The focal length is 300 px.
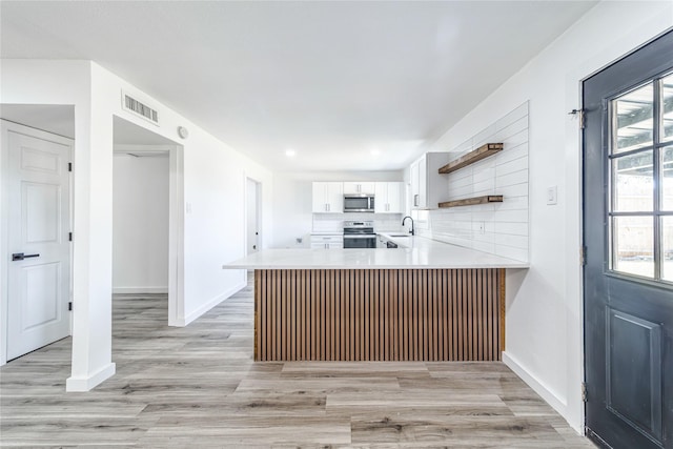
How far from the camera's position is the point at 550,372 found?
1962mm

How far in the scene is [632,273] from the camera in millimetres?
1394

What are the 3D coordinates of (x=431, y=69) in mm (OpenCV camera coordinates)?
(710, -1153, 2217)

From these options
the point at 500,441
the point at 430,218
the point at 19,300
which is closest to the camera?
the point at 500,441

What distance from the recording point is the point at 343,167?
6.36 m

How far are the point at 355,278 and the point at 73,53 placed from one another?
8.66 feet

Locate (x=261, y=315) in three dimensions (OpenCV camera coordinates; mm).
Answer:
(-657, 799, 2596)

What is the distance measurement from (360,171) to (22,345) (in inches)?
231

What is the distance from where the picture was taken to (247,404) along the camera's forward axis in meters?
1.98

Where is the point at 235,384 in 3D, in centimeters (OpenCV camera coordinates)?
(-76, 119, 221)

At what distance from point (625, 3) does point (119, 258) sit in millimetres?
6222

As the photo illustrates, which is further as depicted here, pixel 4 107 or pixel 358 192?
pixel 358 192

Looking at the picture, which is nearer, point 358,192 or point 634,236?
point 634,236

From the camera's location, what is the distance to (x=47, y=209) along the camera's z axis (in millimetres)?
2889

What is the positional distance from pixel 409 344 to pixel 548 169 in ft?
5.65

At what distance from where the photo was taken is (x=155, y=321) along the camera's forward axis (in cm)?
359

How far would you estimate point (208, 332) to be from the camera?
3195 mm

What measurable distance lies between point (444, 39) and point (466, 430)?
2347 mm

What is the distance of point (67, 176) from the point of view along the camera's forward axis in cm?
309

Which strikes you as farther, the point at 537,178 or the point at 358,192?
the point at 358,192

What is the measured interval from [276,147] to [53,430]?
12.4 ft

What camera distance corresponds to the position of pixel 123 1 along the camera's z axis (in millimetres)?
1542

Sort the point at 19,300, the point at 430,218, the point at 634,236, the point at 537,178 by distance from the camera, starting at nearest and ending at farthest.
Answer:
the point at 634,236, the point at 537,178, the point at 19,300, the point at 430,218
